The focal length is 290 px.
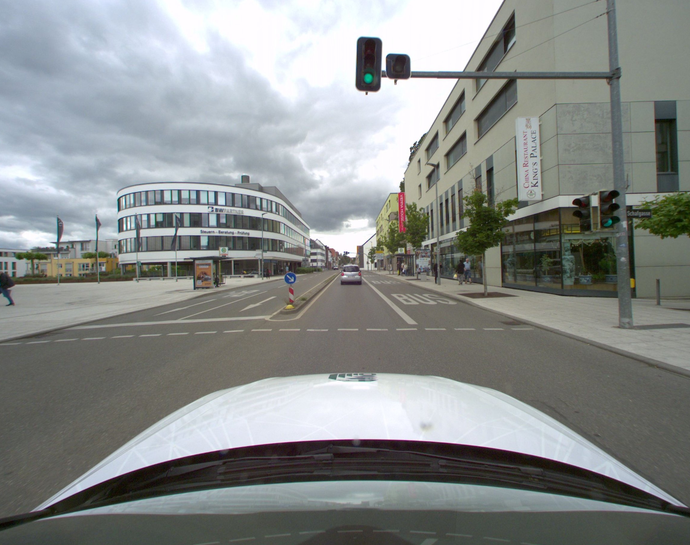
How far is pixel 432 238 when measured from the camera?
30088mm

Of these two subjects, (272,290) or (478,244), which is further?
(272,290)

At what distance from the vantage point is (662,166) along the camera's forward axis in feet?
38.8

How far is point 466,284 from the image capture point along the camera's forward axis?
741 inches

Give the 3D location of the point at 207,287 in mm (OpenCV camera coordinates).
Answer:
(-10328, 1101, 22085)

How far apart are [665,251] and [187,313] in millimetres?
18880

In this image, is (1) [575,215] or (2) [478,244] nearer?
(1) [575,215]

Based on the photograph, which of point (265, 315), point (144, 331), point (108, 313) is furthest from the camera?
point (108, 313)

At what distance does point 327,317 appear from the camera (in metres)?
8.71

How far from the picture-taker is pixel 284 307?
9.76 m

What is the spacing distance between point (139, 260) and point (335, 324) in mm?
51453

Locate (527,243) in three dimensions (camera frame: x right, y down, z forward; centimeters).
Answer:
(941, -148, 1482)

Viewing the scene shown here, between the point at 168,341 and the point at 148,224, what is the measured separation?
4984cm

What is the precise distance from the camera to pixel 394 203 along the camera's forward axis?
58.7 m

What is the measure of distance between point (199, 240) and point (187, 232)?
2015 mm

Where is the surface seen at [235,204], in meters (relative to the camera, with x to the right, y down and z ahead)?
(-20.30, -12.53, 54.06)

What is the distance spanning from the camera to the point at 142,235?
4681 cm

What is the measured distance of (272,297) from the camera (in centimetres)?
1462

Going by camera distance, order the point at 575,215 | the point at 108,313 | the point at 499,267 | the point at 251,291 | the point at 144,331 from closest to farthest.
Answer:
the point at 575,215 → the point at 144,331 → the point at 108,313 → the point at 499,267 → the point at 251,291

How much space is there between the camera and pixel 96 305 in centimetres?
1528

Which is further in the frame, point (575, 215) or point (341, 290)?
point (341, 290)

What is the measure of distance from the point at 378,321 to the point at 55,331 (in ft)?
30.9

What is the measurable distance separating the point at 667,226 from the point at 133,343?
46.0 ft
